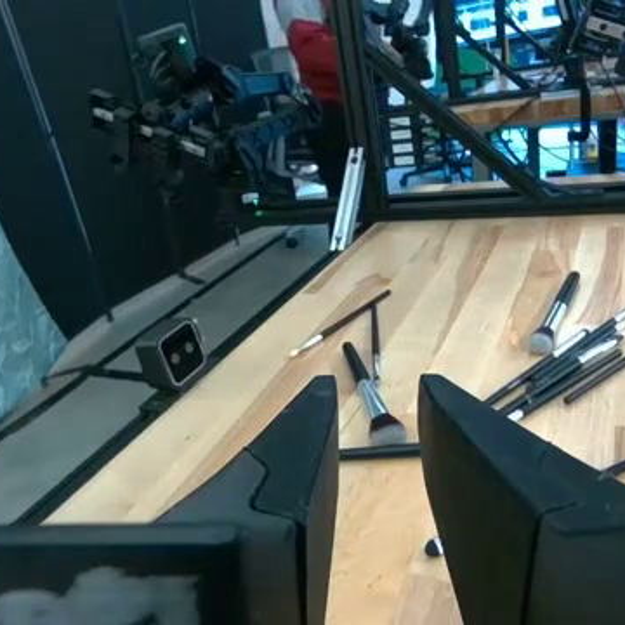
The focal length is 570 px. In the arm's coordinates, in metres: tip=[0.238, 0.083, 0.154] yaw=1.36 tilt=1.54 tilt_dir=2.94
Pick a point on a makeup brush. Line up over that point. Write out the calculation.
Makeup brush: at (384, 427)
Where the gripper would land: below the image
Gap right in the image ≈ -0.010 m
Gap up in the image ≈ 0.219 m
Image right, in the arm's axes = (cos(yaw), sin(yaw)) = (cos(1.36), sin(1.36)) = (0.209, 0.978)
Image up, in the arm's axes = (-sin(yaw), cos(yaw)) = (-0.978, 0.209)
Move = gap right × image right + gap up × image up = -0.010 × (0.209, 0.978) + 0.219 × (-0.978, 0.209) = (-0.216, 0.036) m
New position = tip + move = (0.238, 0.083) + (-0.216, 0.036) = (0.022, 0.119) m
Distance to move = √((-0.216)² + 0.036²) = 0.219 m
Lined up before the move (within 0.02 m)? 0.219 ≥ 0.02, so no
